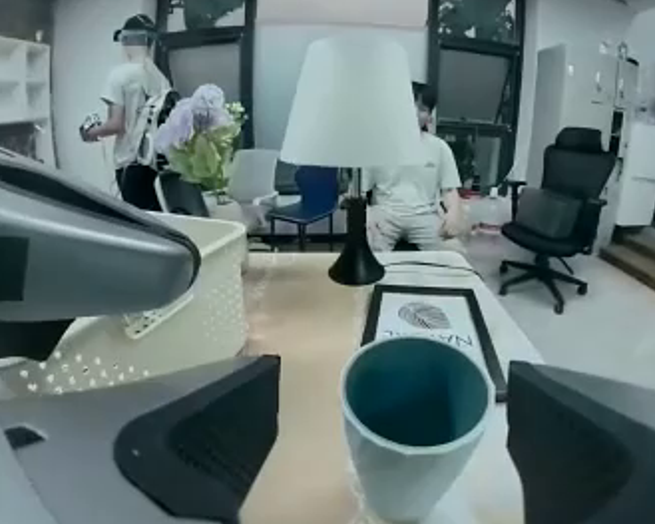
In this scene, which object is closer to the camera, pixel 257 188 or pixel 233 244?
pixel 233 244

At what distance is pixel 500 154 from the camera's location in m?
2.577

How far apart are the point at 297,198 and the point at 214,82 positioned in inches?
55.14

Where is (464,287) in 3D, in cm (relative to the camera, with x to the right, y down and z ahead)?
(21.4, 4.6, 44.4)

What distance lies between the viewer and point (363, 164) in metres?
0.346

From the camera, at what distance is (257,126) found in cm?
265.6

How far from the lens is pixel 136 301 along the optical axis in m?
0.102

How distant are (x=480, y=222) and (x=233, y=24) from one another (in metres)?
2.866

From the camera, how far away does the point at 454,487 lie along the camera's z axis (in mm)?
192

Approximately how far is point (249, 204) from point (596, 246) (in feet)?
10.177

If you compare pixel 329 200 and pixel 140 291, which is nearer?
pixel 140 291

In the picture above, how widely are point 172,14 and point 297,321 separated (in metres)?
3.380

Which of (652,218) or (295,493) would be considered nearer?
(295,493)

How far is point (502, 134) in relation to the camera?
2.478 m

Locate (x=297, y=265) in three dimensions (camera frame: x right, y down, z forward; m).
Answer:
(-0.055, 0.008, 0.560)

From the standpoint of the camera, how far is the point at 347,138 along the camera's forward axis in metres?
0.344

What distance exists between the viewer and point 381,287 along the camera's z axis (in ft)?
1.474
